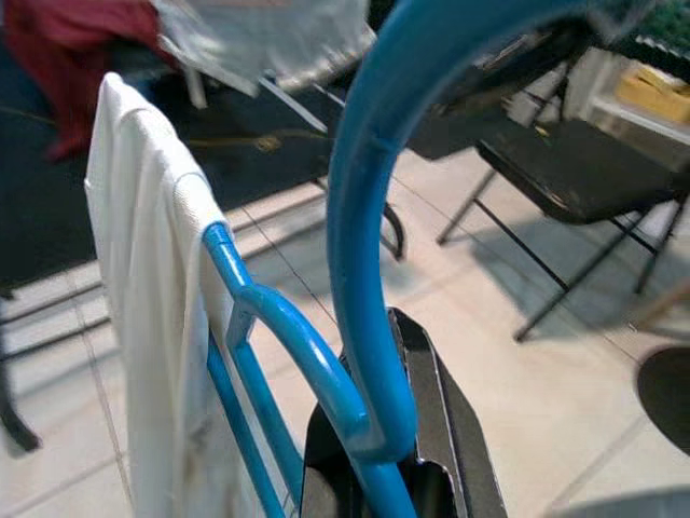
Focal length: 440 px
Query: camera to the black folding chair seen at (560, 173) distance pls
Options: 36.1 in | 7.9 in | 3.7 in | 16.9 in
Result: 36.1 in
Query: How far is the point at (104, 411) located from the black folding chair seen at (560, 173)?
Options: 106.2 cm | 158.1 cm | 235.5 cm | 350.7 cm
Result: 106.2 cm
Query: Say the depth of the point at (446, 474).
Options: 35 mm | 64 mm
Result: 64 mm
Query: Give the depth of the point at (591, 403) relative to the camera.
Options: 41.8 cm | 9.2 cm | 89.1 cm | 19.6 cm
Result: 89.1 cm
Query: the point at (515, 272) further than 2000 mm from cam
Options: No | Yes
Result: No
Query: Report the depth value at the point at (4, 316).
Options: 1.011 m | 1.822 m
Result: 1.011 m
